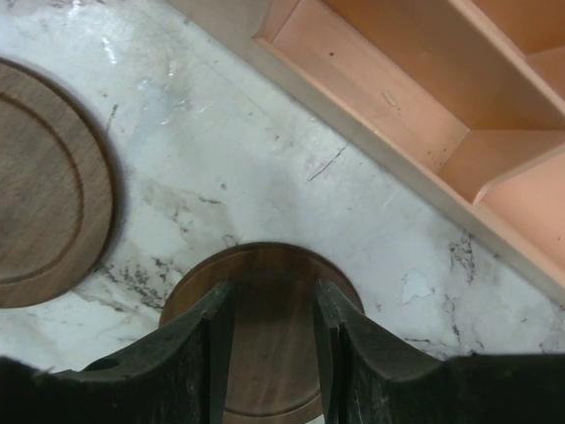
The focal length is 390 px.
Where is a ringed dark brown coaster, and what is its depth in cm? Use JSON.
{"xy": [43, 170], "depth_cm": 13.5}
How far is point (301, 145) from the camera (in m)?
0.15
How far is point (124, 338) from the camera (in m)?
0.16
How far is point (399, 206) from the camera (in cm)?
16.3
